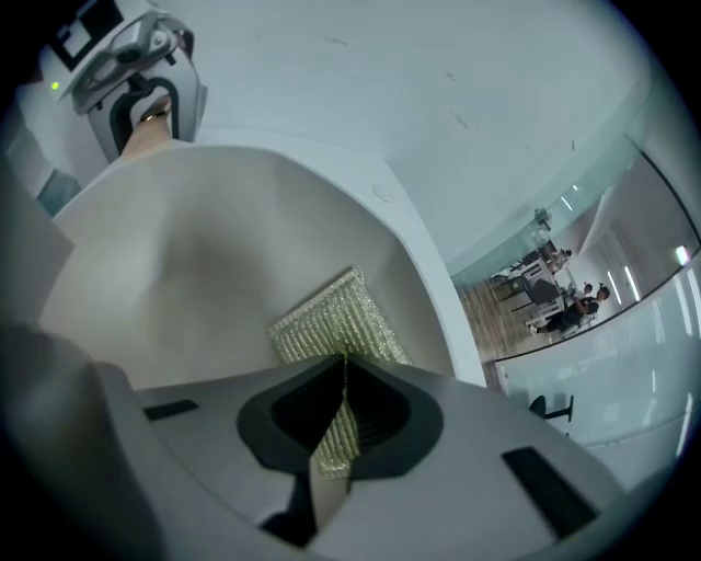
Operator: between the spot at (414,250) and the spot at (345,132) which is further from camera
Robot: The spot at (345,132).
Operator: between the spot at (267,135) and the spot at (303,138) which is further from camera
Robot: The spot at (303,138).
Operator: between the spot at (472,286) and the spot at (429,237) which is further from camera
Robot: The spot at (472,286).
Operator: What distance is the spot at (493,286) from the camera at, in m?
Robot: Approximately 2.063 m.
